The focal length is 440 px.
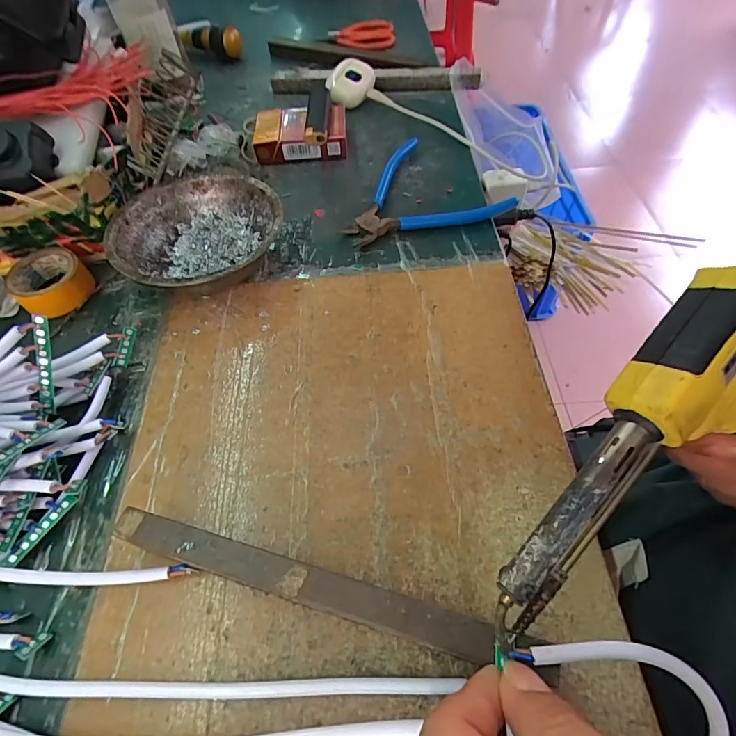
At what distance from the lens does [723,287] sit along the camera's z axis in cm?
17.9

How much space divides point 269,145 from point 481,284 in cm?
24.9

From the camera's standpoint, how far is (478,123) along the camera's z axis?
1.752 ft

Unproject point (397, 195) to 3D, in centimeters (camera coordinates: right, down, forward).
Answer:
(2.7, -15.6, 39.5)

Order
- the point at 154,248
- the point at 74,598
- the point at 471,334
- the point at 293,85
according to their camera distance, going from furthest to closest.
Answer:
1. the point at 293,85
2. the point at 154,248
3. the point at 471,334
4. the point at 74,598

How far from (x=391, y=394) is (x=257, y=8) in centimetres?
77.7

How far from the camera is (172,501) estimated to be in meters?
0.25

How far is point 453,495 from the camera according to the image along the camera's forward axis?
242mm

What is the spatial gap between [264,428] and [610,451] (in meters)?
0.19

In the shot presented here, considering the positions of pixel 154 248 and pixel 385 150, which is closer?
pixel 154 248

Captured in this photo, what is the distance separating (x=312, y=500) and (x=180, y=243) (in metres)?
0.24

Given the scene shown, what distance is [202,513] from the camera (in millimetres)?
243

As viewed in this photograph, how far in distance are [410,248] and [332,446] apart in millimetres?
183

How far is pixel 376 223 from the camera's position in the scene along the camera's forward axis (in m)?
0.36

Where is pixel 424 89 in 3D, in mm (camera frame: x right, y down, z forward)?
(64, -316, 494)

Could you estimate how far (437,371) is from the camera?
11.30 inches

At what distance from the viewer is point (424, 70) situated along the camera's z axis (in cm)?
48.2

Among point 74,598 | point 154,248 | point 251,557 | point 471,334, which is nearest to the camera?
point 251,557

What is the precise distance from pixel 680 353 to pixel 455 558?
141mm

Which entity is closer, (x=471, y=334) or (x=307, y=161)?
(x=471, y=334)

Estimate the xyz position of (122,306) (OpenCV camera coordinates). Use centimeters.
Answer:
(-19.2, -4.8, 33.9)

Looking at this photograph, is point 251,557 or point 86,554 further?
point 86,554

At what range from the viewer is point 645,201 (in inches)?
82.95
